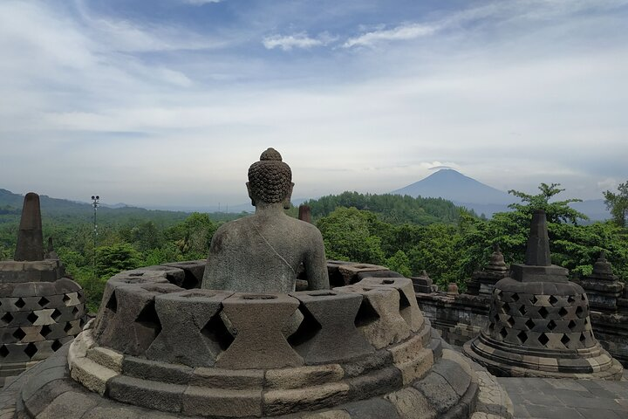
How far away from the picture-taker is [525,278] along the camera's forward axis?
882cm

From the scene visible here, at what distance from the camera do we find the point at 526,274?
29.0 ft

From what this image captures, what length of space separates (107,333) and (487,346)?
8.18 metres

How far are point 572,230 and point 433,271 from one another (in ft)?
43.2

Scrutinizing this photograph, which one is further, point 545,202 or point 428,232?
point 428,232

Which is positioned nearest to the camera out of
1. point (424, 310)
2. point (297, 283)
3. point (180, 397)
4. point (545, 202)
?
point (180, 397)

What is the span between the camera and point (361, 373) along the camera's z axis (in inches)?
122

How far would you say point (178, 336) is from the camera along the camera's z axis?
9.74 feet

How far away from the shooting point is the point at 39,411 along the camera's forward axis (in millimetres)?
3004

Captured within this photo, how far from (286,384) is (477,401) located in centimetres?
200

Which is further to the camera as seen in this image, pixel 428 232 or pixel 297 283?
pixel 428 232

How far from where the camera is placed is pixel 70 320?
739 centimetres

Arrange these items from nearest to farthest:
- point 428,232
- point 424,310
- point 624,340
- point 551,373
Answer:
1. point 551,373
2. point 624,340
3. point 424,310
4. point 428,232

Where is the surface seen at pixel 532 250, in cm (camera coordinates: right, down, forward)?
(477, 88, 902)

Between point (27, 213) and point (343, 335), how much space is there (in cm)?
709

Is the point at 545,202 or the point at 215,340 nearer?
the point at 215,340

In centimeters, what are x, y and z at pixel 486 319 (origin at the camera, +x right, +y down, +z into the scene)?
(537, 344, 1289)

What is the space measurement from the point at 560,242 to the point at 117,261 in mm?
31634

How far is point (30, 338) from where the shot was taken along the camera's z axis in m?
7.09

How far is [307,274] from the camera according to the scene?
393cm

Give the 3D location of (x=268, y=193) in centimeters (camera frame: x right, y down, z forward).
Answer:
(-44, -16, 401)

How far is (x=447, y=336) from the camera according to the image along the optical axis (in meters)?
13.6

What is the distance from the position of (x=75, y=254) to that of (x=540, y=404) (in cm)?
5258
